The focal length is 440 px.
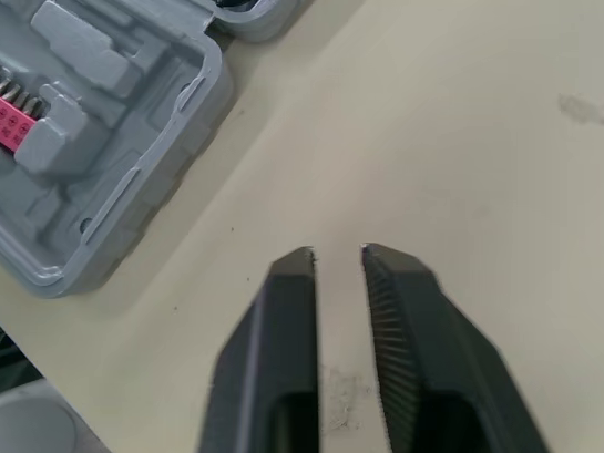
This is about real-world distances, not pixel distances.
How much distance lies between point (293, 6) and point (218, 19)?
0.030 meters

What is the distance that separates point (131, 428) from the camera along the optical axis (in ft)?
0.548

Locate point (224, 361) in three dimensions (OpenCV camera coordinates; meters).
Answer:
(-0.012, 0.021, 0.068)

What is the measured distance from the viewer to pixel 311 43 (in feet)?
0.589

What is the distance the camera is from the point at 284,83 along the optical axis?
0.179 m

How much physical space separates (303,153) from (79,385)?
0.129m

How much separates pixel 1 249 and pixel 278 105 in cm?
12.6

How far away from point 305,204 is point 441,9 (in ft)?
0.306

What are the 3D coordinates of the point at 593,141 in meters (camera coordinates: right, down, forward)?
(0.099, -0.029, 0.148)

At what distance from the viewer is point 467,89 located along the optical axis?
0.162 meters

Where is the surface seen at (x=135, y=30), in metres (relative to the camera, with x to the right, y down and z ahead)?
(-0.071, -0.084, 0.184)

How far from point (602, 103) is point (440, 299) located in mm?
124

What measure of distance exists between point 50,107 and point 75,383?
0.120 metres

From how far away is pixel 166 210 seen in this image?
0.593ft

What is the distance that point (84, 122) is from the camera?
0.580 ft

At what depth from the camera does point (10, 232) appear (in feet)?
0.587

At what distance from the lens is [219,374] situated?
0.066 metres

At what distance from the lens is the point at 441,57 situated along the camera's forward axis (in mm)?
166
